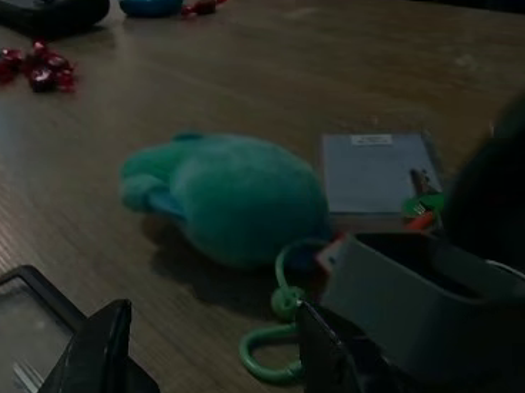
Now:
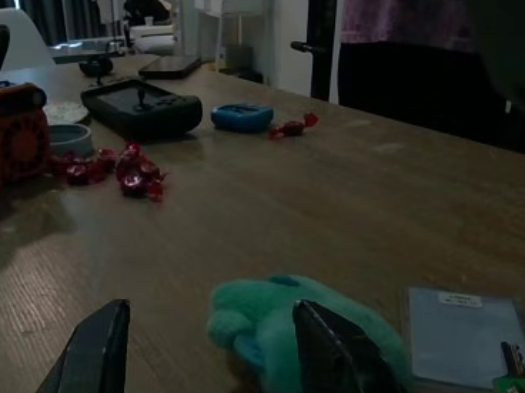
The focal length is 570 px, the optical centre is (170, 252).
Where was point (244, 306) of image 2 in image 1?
[154, 168]
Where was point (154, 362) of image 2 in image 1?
[73, 237]
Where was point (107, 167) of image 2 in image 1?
[14, 66]
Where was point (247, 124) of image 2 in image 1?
[158, 7]
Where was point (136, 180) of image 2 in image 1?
[44, 73]
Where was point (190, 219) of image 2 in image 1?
[103, 104]
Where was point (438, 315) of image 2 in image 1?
[351, 155]
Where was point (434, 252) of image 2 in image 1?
[347, 101]
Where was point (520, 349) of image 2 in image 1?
[427, 173]
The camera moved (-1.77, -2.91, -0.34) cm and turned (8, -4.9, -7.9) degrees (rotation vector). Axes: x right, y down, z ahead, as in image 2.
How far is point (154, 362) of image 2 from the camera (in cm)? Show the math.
Same point in image 1: (73, 237)
Lens distortion: small
Corrected for the turn = (73, 237) rotated by (-8, 4.9, 7.9) degrees = (120, 307)
Parallax in y = 307 - 362 = -55 px
Pixels from centre = 307 - 252 = 55 px
Depth = (focal length * move down - pixels from centre * move ahead) / parallax = (570 * (-2.91) - 55 * (-0.34)) / (-55) = (-1658.7 - (-18.7)) / (-55) = -1640 / (-55) = 29.8 cm
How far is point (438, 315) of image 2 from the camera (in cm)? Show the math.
Same point in image 1: (351, 155)
Lens distortion: small
Corrected for the turn = (351, 155) rotated by (-8, 4.9, 7.9) degrees = (410, 263)
Parallax in y = 263 - 315 = -52 px
Pixels from centre = 263 - 252 = 11 px
Depth = (focal length * move down - pixels from centre * move ahead) / parallax = (570 * (-2.91) - 11 * (-0.34)) / (-52) = (-1658.7 - (-3.74)) / (-52) = -1654.96 / (-52) = 31.8 cm
